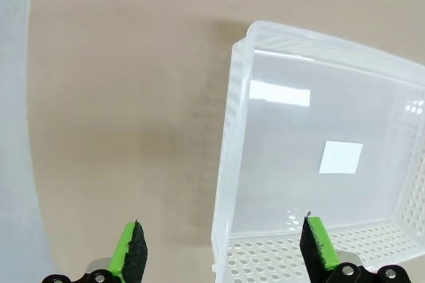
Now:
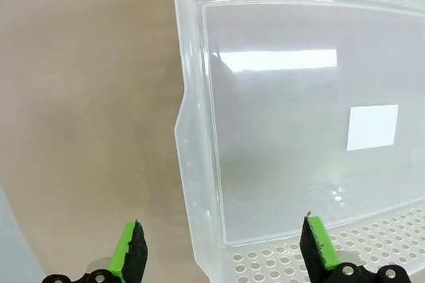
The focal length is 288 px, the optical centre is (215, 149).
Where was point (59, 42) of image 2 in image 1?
[124, 49]
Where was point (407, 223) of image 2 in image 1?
[360, 237]
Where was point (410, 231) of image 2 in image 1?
[362, 243]
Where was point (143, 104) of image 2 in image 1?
[180, 113]
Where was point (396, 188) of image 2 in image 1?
[353, 208]
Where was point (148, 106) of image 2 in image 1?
[183, 115]
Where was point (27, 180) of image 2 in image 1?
[62, 157]
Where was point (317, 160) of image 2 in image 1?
[297, 177]
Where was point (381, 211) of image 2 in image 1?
[340, 226]
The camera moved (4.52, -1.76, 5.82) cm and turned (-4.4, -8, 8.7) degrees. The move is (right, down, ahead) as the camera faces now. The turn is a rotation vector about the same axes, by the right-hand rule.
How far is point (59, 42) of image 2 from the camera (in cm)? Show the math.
In image 1: (124, 49)
Lens distortion: too large to triangulate
Estimated depth ≈ 16.0 cm
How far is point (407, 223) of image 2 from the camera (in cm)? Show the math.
In image 1: (360, 237)
Lens distortion: too large to triangulate
Estimated depth ≈ 22.7 cm
